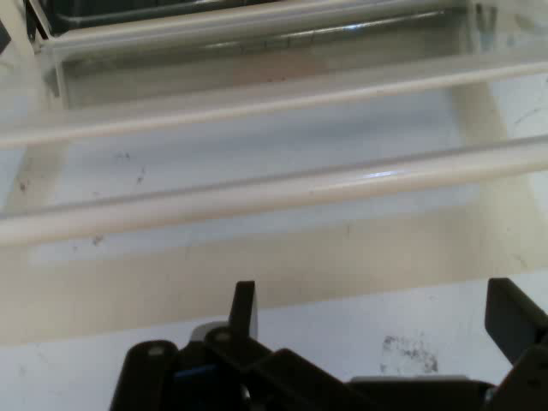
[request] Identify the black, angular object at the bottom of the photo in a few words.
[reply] A robot gripper
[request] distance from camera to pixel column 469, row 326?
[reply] 32.7 cm
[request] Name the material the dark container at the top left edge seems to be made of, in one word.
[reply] Plastic
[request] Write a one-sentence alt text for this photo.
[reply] A blurry close-up shows a black gripper in front of two pale horizontal bars and a scuffed white surface with a beige band.
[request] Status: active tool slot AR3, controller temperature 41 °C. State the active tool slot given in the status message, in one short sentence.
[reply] The active tool slot is AR3.
